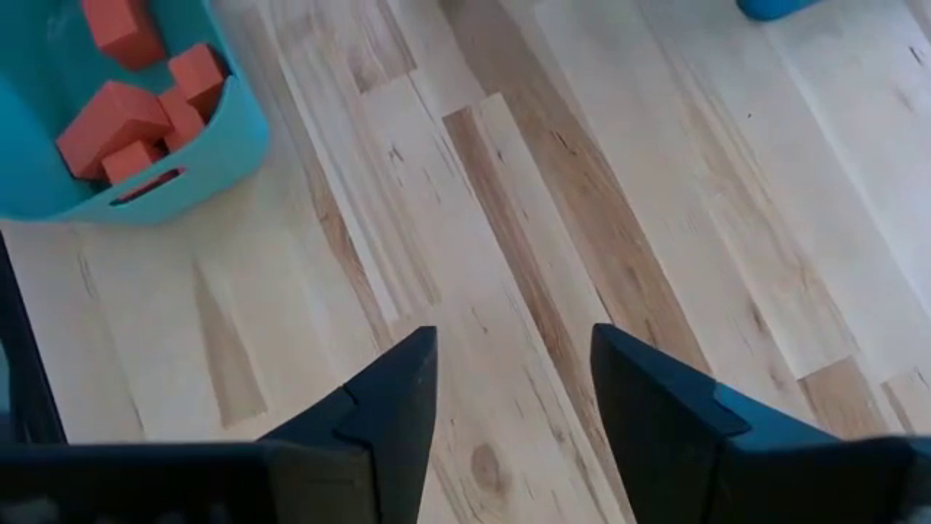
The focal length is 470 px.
**Question:** how far from the red block at (121, 118) are the gripper tips right now
**Answer:** 30.8 cm away.

**Question:** Work out how far the gripper fingertips are from the red-orange block at (198, 67).
**Answer:** Around 30.5 cm, I'd say.

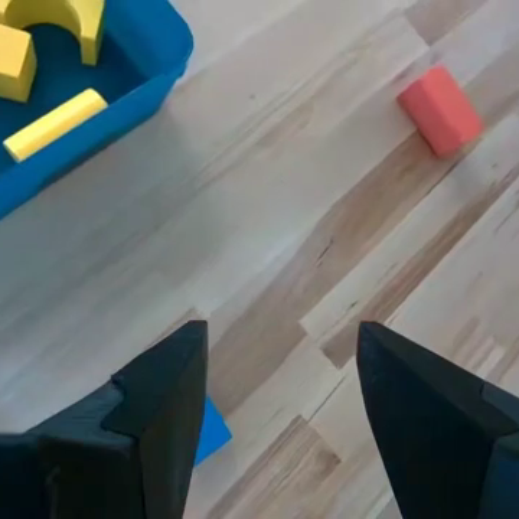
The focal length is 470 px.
**Question:** how far from the red-orange block are the gripper tips right now
**Answer:** 30.8 cm away.

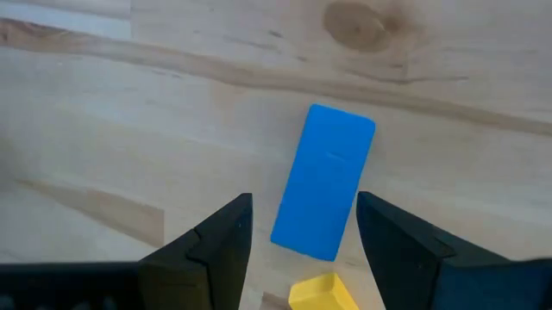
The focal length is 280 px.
**Question:** how far from the blue block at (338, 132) are the gripper tips right now
**Answer:** 3.5 cm away.

